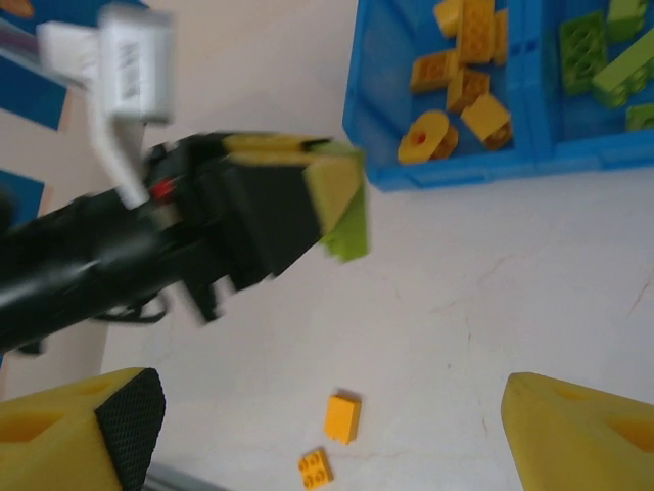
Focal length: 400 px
[request] Quick check: fingertips to the chunky orange-yellow block at [314, 467], along the approach axis, how far? Roughly is fine.
[reply] 20 cm or so.
[request] Quick check: fingertips to the green brick at [585, 51], along the approach axis, how far? Roughly is fine.
[reply] 32 cm or so.
[request] In order to align with the chunky orange-yellow block at [314, 467], should the arm translate left or right?
[reply] Left, I think.
[request] Across and up/down, how far is the green brick at [585, 51] from where the TCP is pointing? Roughly is fine.
[reply] 22 cm right and 7 cm up, then it's aligned.
[request] how far up or down should you move the gripper, in its own frame, to line up on the chunky orange-yellow block at [314, 467]? Roughly is fine.
[reply] 32 cm down.
